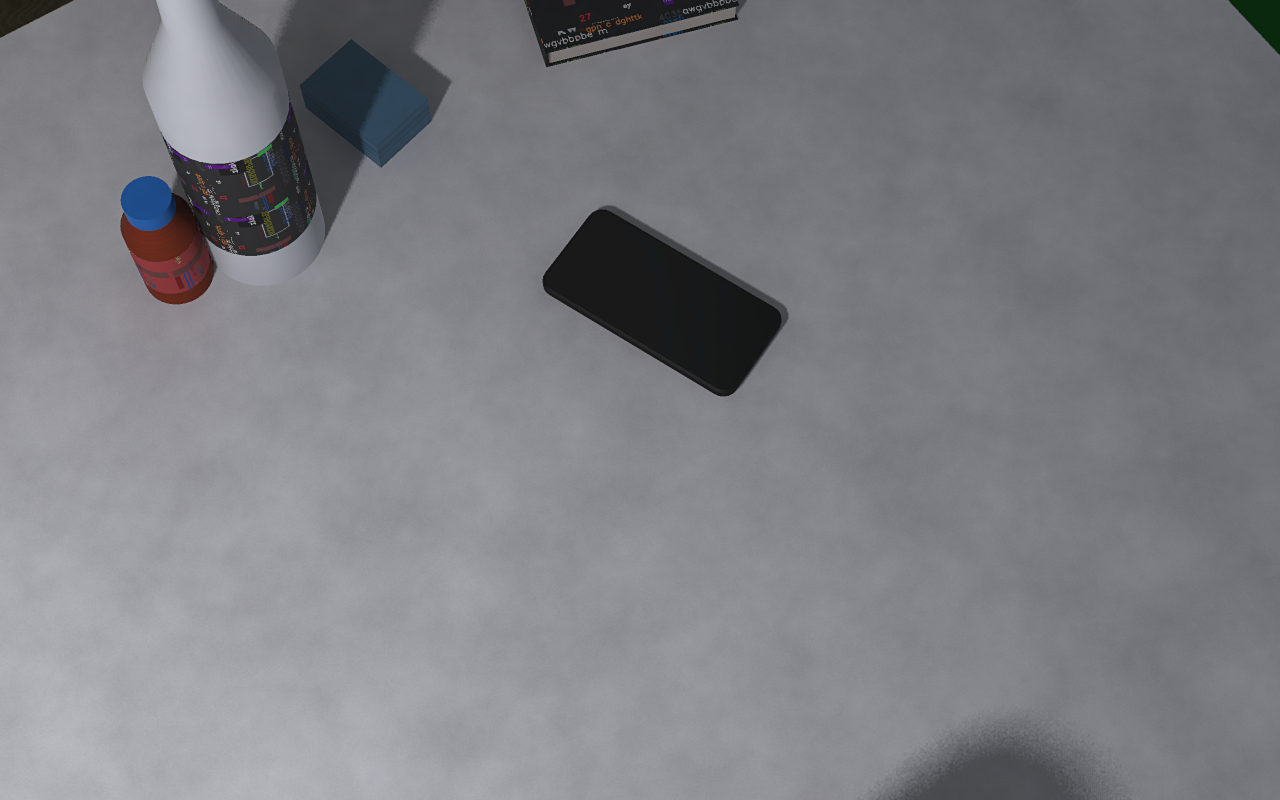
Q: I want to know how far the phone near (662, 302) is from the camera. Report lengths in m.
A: Along the camera's viewing axis, the phone near (662, 302) is 1.3m out.
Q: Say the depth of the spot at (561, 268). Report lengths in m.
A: The spot at (561, 268) has a depth from the camera of 1.3m.
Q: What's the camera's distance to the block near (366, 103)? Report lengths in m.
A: Relative to the camera, the block near (366, 103) sits at a depth of 1.3m.
